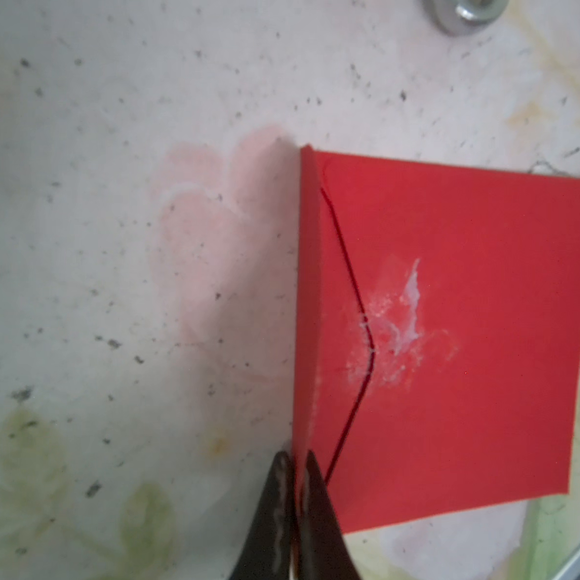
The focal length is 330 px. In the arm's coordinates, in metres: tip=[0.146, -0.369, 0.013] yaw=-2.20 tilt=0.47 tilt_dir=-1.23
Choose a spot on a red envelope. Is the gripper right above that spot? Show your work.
Red envelope: at (445, 259)
Going straight down, the gripper lands at: (292, 464)
Offset right in the image ≈ 0.050 m
Offset up in the image ≈ 0.057 m
Image right, in the arm's axes = (cos(yaw), sin(yaw)) = (cos(-2.20), sin(-2.20)) = (-0.589, -0.808)
Image up, in the arm's axes = (-sin(yaw), cos(yaw)) = (0.808, -0.589)
Move = offset right × image right + offset up × image up = 0.050 × (-0.589, -0.808) + 0.057 × (0.808, -0.589) = (0.017, -0.074) m
Target = tip + move = (0.146, -0.369) + (0.017, -0.074) = (0.163, -0.443) m
Length of the move = √(0.017² + (-0.074)²) = 0.076 m
Lined up (within 0.02 m)? 0.076 ≥ 0.02, so no
